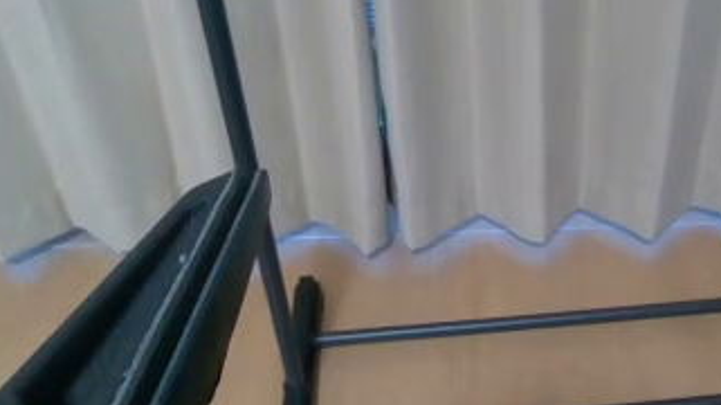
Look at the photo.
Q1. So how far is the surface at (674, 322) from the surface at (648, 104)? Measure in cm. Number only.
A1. 30.9

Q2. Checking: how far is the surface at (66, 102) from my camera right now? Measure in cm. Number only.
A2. 108.7

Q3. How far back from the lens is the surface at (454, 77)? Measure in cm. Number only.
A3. 101.9

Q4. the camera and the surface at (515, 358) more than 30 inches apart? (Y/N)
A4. Y

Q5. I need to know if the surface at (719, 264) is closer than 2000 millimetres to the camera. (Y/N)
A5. Y

